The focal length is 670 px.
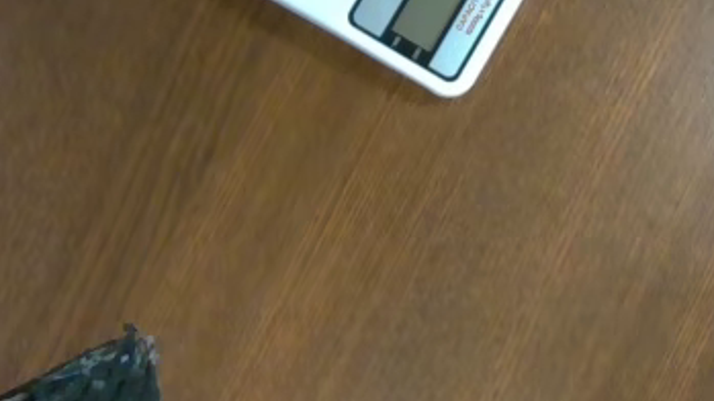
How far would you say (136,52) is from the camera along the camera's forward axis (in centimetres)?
33.4

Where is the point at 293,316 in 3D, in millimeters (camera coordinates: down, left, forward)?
(52, 27, 317)

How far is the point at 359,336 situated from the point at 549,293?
0.290 feet

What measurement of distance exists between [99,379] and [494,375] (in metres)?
0.237

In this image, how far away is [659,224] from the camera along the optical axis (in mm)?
288

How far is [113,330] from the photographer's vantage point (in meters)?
0.332

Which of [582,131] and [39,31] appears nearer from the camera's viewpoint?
[582,131]

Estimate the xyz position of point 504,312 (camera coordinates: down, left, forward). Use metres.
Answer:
(0.051, -0.067, 0.300)

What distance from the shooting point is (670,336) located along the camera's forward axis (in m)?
0.286

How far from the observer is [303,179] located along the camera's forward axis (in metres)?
0.318

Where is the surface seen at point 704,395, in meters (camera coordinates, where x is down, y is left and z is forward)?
(0.089, -0.156, 0.283)

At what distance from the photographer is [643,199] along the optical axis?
11.39 inches

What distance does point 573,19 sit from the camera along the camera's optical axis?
296mm

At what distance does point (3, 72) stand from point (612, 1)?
293 millimetres

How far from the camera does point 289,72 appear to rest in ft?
1.050

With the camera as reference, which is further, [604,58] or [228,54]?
[228,54]

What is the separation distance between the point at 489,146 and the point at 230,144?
0.398 ft

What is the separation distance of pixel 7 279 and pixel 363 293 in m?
0.165

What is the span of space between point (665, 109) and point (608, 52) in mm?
38

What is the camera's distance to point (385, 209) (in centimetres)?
31.0

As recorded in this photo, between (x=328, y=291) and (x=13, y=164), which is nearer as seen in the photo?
(x=328, y=291)
